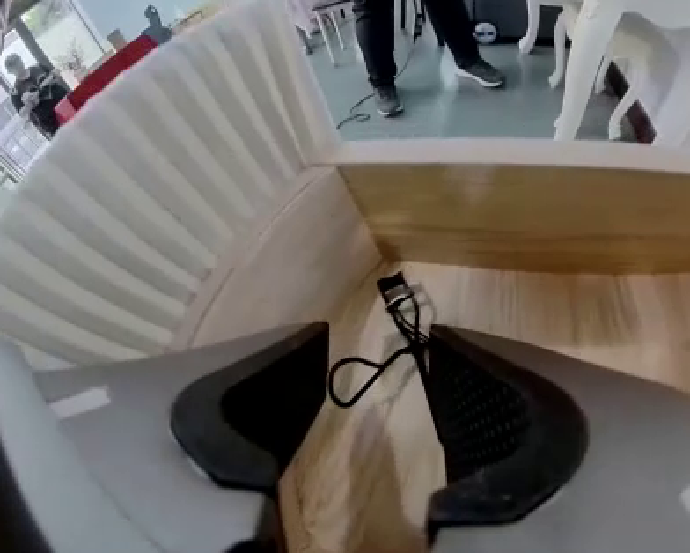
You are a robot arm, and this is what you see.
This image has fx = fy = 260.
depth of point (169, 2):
118.2 in
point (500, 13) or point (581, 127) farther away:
point (500, 13)
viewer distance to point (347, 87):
50.1 in
